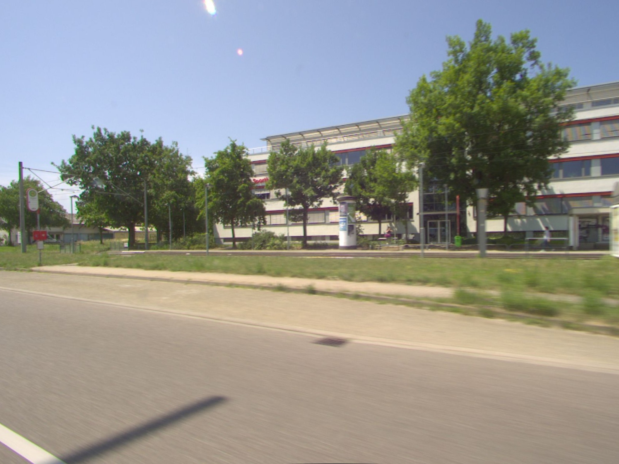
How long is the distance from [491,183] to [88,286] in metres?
25.0

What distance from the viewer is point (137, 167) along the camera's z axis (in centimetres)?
4332

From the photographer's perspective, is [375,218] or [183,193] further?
[183,193]

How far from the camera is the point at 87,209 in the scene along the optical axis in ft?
235

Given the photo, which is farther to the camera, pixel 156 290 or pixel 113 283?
pixel 113 283

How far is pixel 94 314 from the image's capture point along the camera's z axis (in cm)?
845

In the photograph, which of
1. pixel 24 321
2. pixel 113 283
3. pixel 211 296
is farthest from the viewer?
pixel 113 283

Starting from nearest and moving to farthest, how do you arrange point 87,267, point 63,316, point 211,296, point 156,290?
point 63,316, point 211,296, point 156,290, point 87,267

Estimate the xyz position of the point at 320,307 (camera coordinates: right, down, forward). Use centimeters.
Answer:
(26, 158, 828)

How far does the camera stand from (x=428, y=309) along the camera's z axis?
25.0 ft

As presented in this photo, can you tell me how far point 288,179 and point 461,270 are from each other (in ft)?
77.5

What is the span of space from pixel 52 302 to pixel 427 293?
31.7 feet

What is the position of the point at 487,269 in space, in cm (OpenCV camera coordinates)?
(596, 122, 1233)

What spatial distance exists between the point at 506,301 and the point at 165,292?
8.95 metres

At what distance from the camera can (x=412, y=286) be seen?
32.9 ft

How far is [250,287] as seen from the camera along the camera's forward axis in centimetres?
1128

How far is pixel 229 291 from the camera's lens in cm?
1078

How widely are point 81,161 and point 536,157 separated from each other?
4446cm

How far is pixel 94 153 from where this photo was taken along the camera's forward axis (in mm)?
43895

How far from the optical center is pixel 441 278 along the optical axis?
10021mm

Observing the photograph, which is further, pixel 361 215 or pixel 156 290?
pixel 361 215

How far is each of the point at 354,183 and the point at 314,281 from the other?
92.6 feet

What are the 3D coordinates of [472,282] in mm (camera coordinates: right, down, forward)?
(4105, 1225, 9270)
